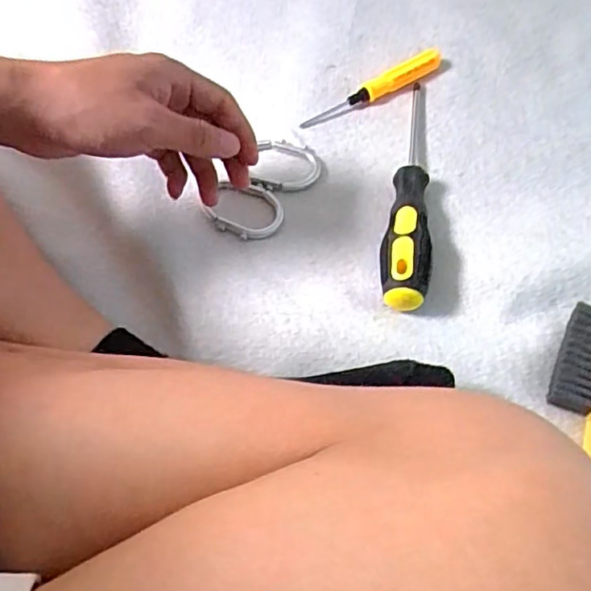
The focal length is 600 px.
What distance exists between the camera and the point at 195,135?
1.134ft

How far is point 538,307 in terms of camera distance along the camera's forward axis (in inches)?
14.96

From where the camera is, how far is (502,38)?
500 mm

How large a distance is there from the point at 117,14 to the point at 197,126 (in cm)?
27.6

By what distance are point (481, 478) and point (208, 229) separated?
303 millimetres

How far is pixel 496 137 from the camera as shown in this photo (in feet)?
1.49

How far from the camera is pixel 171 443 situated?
0.20m

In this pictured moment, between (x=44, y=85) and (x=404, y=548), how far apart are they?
287 millimetres

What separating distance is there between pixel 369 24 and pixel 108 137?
1.023ft

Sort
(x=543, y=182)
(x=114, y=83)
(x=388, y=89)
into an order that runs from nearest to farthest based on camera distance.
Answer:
(x=114, y=83)
(x=543, y=182)
(x=388, y=89)

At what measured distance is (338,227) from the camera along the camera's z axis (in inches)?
16.95

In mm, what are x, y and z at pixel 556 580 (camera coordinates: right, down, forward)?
(58, 64, 135)

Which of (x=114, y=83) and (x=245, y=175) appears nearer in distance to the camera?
(x=114, y=83)

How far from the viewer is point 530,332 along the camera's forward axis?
37.2 centimetres

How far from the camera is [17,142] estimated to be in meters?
0.33

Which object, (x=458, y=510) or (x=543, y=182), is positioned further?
(x=543, y=182)

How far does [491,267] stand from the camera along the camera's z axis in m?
0.40

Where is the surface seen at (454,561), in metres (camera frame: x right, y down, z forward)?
(0.036, 0.061, 0.137)

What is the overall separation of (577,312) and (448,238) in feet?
0.31

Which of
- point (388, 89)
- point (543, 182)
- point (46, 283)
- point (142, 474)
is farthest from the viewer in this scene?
point (388, 89)

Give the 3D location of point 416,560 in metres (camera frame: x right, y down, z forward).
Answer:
(0.028, 0.061, 0.140)

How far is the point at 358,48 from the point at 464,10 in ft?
0.33

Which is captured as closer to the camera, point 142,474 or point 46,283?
point 142,474
